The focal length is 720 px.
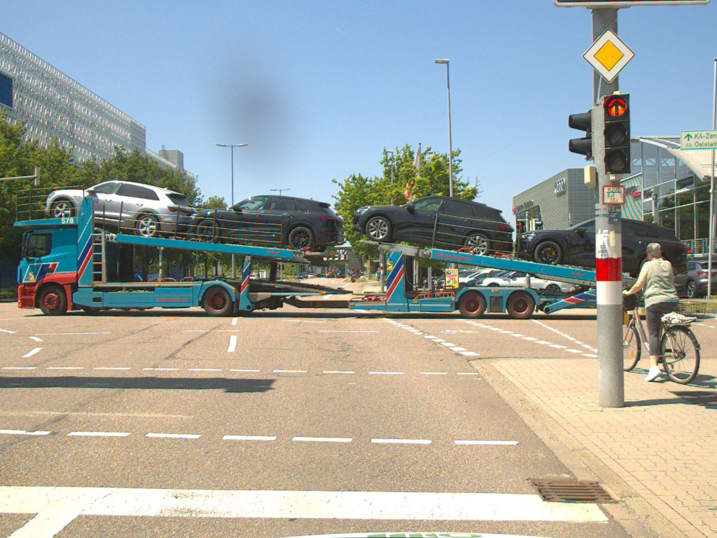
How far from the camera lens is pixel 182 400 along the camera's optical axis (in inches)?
321

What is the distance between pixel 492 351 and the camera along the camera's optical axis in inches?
501

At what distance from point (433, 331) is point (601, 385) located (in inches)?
298

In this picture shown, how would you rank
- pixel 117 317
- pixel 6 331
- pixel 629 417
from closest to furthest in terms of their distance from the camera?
pixel 629 417 → pixel 6 331 → pixel 117 317

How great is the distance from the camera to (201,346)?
1354 cm

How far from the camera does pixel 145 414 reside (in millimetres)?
7387

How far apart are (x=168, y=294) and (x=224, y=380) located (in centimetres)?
1332

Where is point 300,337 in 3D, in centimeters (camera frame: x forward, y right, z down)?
(1530, -122, 137)

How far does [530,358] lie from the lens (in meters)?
11.7

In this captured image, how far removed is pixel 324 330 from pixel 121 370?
6.95 meters

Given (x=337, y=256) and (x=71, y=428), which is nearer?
(x=71, y=428)

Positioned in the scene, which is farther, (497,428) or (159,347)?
(159,347)

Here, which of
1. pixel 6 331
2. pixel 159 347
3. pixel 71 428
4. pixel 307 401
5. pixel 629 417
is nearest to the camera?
pixel 71 428

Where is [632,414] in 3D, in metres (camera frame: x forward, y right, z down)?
(7.34, 2.82, 1.42)

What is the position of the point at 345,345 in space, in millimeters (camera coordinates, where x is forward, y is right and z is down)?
(13685, -247, 1383)

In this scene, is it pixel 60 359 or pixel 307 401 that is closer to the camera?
pixel 307 401

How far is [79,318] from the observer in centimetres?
2225

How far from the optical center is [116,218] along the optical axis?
2296 centimetres

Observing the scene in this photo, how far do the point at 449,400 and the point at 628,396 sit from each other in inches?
77.1

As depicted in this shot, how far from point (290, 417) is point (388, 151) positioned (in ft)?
164

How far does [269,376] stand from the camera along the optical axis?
9876 mm

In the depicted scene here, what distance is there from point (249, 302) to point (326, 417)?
571 inches

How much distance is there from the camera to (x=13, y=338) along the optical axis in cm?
1564
